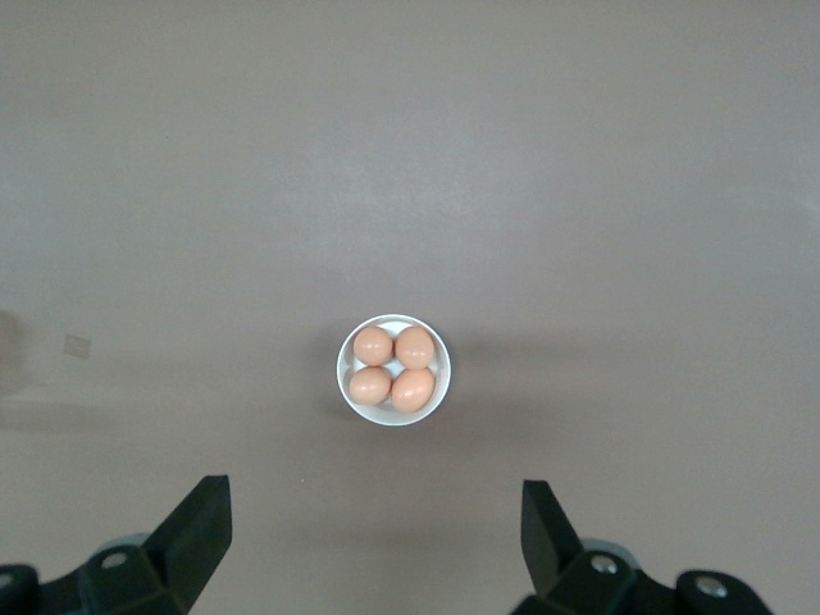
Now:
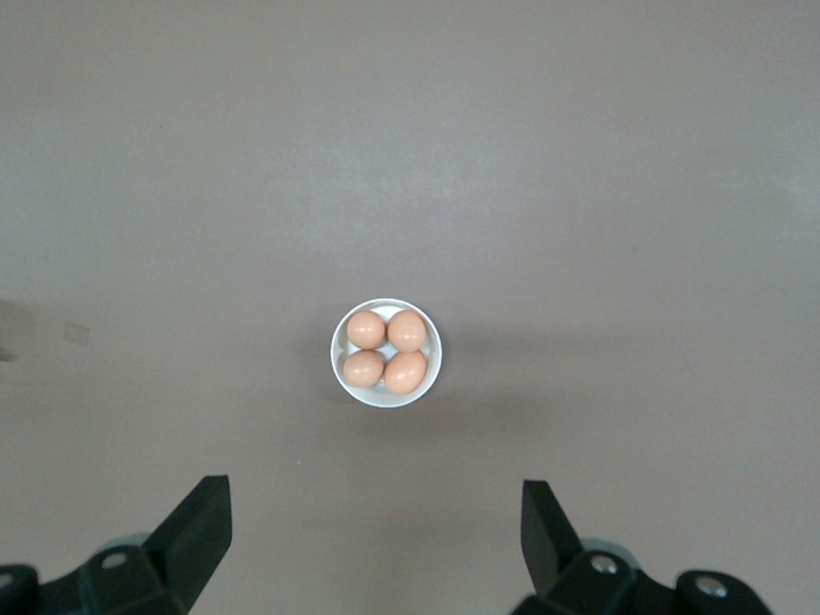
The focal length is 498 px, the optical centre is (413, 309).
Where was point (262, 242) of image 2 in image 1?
[267, 255]
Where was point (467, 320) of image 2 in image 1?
[475, 337]
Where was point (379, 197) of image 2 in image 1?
[388, 211]
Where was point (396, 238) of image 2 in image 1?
[404, 253]
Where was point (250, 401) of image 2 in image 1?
[253, 417]
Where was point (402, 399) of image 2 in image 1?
[410, 417]
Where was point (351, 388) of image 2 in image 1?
[357, 406]
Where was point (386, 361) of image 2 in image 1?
[393, 378]
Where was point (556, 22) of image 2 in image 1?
[569, 35]
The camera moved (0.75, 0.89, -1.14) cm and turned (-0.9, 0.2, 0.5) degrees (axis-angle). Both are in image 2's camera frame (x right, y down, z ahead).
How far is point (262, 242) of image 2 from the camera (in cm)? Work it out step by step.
Match in image 1: (267, 255)
Lens distortion: small
Corrected for the turn = (267, 255) rotated by (0.9, -0.2, -0.5) degrees = (264, 248)
Shift in y = 248 - 242 = 6 px, too small to triangulate
Depth: about 56.7 cm
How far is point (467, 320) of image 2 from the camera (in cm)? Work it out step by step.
Match in image 1: (475, 337)
Lens distortion: small
Corrected for the turn = (475, 337) rotated by (0.9, -0.2, -0.5) degrees = (473, 329)
Shift in y = 329 - 320 = 9 px, too small to triangulate
Depth: about 57.7 cm
